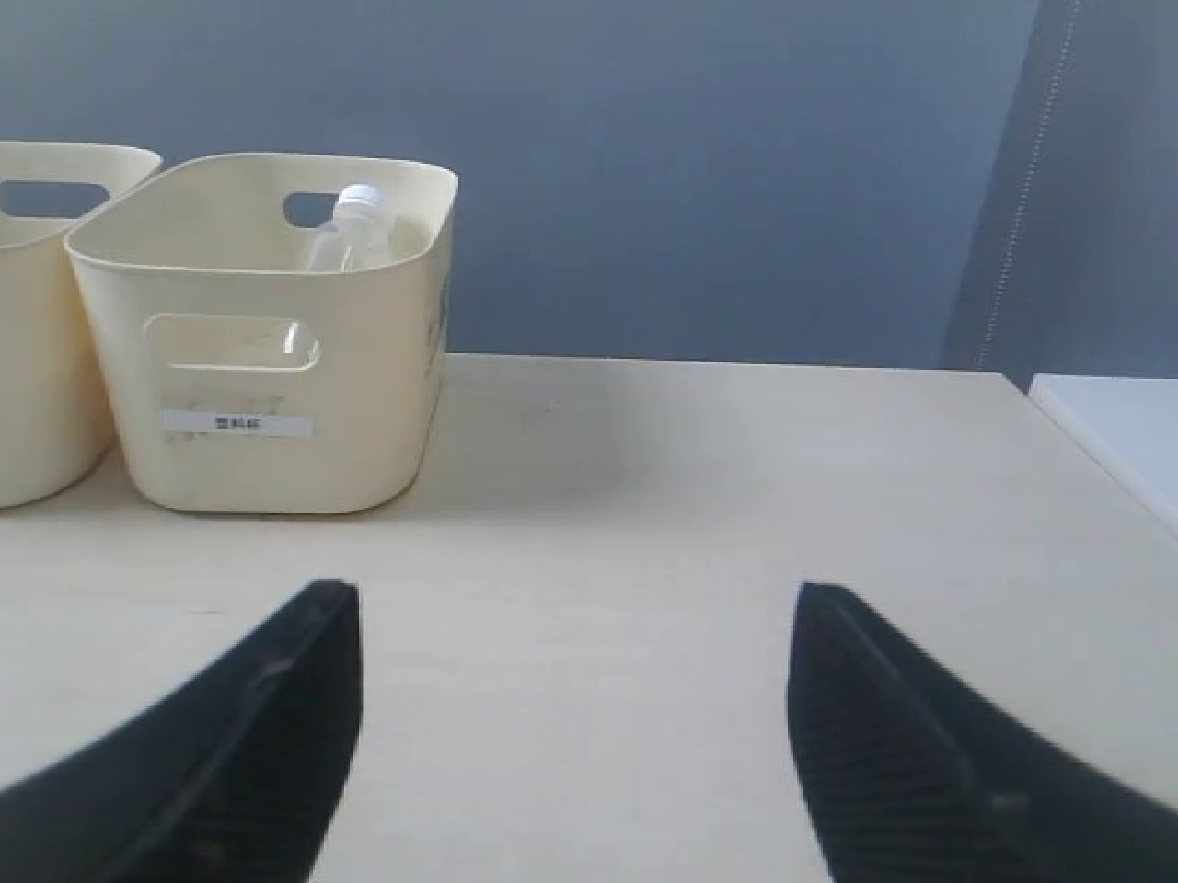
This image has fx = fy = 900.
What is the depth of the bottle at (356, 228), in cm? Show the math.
Real size ≈ 4.7 cm
Endpoints: (319, 228), (391, 228)
Apparent size = 391 - 319 = 72 px
Distance from the camera = focal length × real size / apparent size = 900 × 4.7 / 72 = 58.8 cm
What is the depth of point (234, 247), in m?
0.62
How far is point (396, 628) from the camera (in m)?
0.41
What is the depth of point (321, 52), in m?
0.87
